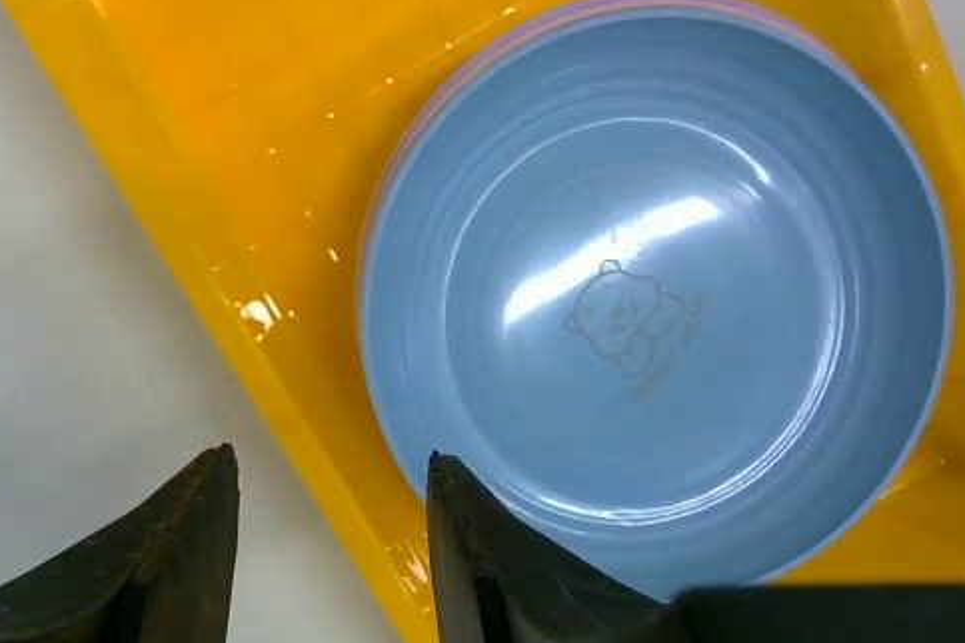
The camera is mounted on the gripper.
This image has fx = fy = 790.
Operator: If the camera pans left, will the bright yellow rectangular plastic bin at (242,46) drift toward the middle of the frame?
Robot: Yes
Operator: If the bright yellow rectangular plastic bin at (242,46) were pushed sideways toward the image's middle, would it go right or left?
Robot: Right
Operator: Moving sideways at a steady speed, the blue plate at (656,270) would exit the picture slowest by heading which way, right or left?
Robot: Left
